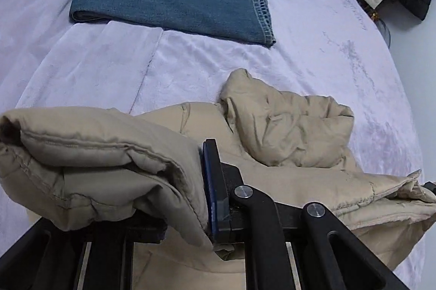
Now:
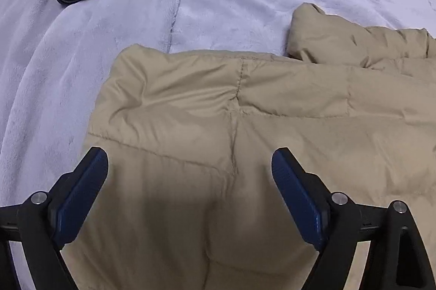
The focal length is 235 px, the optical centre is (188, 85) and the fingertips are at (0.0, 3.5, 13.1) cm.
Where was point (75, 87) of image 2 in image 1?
[77, 85]
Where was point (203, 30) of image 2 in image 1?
[168, 70]
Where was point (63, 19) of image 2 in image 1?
[73, 33]
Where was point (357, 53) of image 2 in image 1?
[265, 107]
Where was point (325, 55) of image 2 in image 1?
[242, 104]
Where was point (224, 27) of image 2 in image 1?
[182, 71]
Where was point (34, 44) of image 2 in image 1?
[49, 44]
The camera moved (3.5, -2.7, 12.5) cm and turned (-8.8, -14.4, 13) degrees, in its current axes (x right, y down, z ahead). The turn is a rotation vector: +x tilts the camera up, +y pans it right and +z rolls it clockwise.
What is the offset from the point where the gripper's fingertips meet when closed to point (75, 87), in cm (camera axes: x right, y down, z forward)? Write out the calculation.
Match in image 1: (77, 85)
Lens distortion: significant, but it mostly cancels in the depth
With the camera's turn undone = (77, 85) rotated by (8.8, 14.4, -13) degrees = (141, 67)
Disparity in x = 141 - 75 = 66 px
Pixels from centre = 141 - 188 = -47 px
Depth = (focal length × move right - pixels from centre × move ahead) / disparity = (235 × 3.5 - (-47) × 12.5) / 66 = (822.5 - (-587.5)) / 66 = 1410 / 66 = 21.4 cm
Right of the camera ≈ -11.2 cm
Down from the camera ≈ 0.1 cm
From the fingertips = (right, down, depth) - fingertips = (-11.2, 0.1, 21.4) - (0.0, 3.5, 13.1) = (-11.2, -3.4, 8.3) cm
Is that point where the fingertips would close? no
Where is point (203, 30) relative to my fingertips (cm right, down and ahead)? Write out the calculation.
Match in image 1: (168, 70)
Lens distortion: small
With the camera's turn undone = (168, 70) rotated by (8.8, 14.4, -13) degrees = (220, 31)
Disparity in x = 220 - 203 = 17 px
Pixels from centre = 220 - 188 = 32 px
Depth = (focal length × move right - pixels from centre × move ahead) / disparity = (235 × 3.5 - 32 × 12.5) / 17 = (822.5 - 400) / 17 = 422.5 / 17 = 24.9 cm
Right of the camera ≈ 1.7 cm
Down from the camera ≈ -5.9 cm
From the fingertips = (right, down, depth) - fingertips = (1.7, -5.9, 24.9) - (0.0, 3.5, 13.1) = (1.7, -9.4, 11.8) cm
Is that point where the fingertips would close? no
